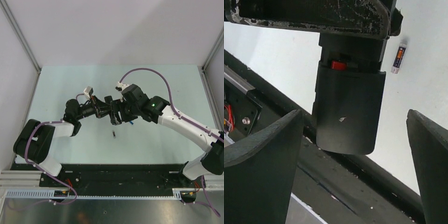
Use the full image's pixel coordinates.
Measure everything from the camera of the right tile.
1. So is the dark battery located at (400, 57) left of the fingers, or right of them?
Right
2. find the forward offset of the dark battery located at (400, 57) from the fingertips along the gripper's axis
15.3 centimetres
